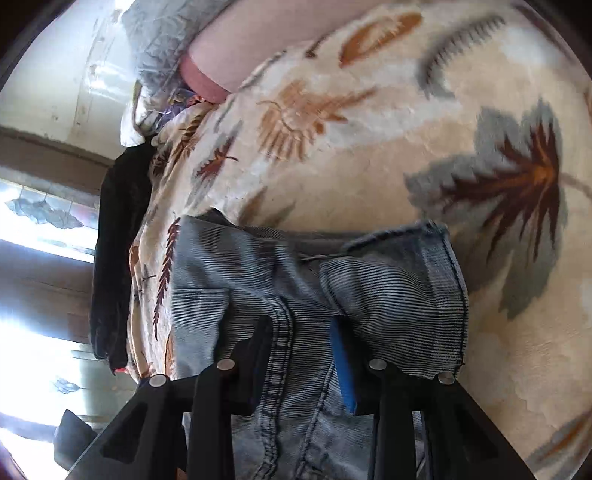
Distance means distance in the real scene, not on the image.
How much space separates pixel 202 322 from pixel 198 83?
584mm

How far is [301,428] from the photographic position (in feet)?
0.324

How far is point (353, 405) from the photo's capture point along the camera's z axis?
5.8 cm

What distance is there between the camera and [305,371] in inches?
4.38

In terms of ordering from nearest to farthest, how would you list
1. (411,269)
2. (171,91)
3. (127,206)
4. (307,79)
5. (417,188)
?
(411,269) → (417,188) → (307,79) → (171,91) → (127,206)

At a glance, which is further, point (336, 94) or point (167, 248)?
point (167, 248)

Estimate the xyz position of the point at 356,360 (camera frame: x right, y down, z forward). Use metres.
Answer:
(0.023, 0.044, 0.075)

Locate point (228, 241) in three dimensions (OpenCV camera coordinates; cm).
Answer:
(-4.6, 0.1, 15.4)

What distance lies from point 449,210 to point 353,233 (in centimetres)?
6.4

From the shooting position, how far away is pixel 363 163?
0.156 m

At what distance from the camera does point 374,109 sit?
0.163m

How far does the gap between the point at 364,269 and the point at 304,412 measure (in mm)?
87

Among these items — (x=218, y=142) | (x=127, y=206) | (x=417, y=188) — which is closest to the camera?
(x=417, y=188)

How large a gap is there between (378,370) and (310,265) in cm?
6.7

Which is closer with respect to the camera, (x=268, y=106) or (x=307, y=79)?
(x=307, y=79)

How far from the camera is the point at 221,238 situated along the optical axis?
0.518 ft

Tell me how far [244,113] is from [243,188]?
16.1 cm

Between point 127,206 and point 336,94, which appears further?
point 127,206

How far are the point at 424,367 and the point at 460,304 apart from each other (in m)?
0.034

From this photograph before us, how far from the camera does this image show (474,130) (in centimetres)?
10.8

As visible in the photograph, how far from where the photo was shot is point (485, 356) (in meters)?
0.076

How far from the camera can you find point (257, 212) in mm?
222

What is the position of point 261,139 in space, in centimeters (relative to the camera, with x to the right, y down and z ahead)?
(-4.3, -12.4, 26.1)
